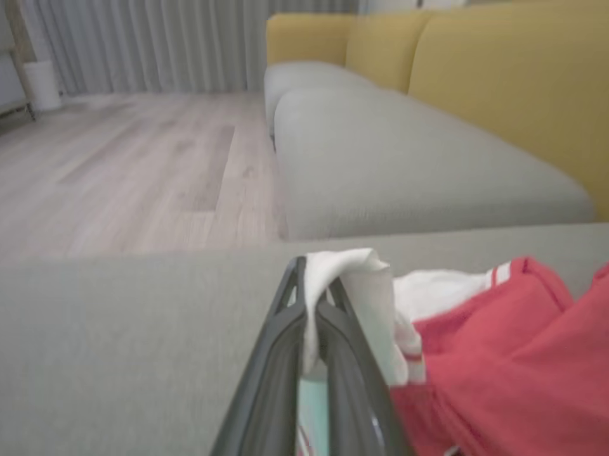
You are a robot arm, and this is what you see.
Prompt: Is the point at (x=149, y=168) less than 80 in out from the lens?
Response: yes

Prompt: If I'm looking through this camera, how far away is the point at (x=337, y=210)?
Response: 51.6 cm

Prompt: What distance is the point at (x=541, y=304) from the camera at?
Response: 20.4 cm

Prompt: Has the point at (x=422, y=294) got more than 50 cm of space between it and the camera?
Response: no

